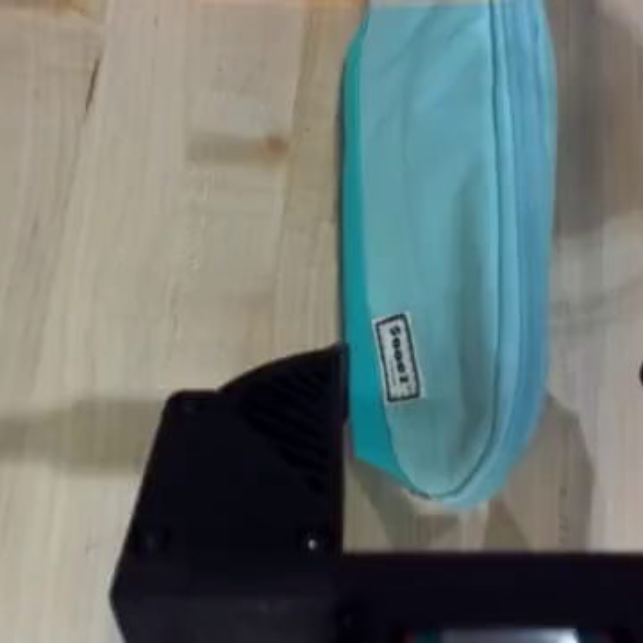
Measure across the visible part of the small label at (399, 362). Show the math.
Physical span ≈ 3.4 cm
Endpoints: (392, 317), (405, 400)
Apparent span = √((405 − 392)² + (400 − 317)²) = 84 px
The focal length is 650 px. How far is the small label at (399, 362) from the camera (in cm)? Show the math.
Depth = focal length × physical span ÷ apparent span = 650 × 3.4 ÷ 84 = 26.3 cm
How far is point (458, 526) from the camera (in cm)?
28.3
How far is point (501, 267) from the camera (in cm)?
22.7
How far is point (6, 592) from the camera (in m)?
0.25
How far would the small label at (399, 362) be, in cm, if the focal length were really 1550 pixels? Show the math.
Depth = focal length × physical span ÷ apparent span = 1550 × 3.4 ÷ 84 = 62.7 cm
